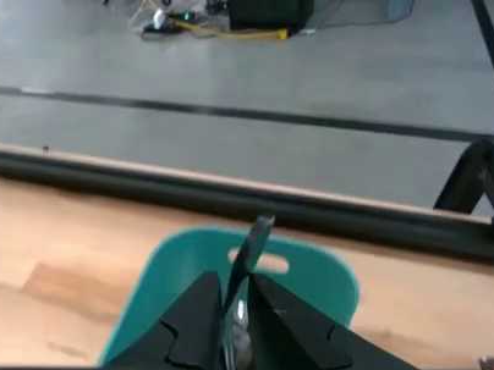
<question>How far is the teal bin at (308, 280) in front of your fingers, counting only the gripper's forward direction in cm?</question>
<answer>9.1 centimetres.</answer>
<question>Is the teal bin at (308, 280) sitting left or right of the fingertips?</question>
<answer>Right.</answer>
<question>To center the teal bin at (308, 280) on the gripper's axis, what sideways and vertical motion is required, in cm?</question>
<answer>4.8 centimetres to the right, then 4.7 centimetres down.</answer>
